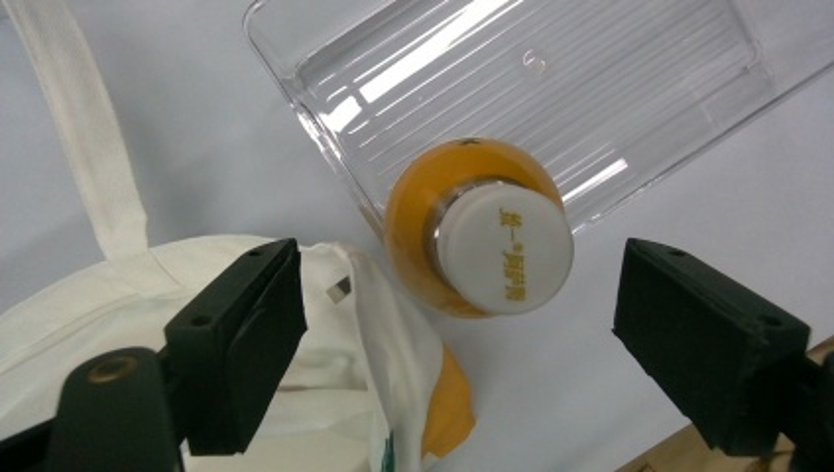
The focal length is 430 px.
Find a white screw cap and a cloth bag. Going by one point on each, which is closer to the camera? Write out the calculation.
White screw cap: pixel (504, 238), depth ≈ 9.6 cm
Cloth bag: pixel (406, 427), depth ≈ 19.0 cm
Compare the depths: 9.6 < 19.0
Answer: white screw cap
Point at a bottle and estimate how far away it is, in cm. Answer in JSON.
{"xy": [478, 238], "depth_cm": 9.6}
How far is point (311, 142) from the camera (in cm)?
25.4
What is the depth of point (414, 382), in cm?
19.5
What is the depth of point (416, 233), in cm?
12.6
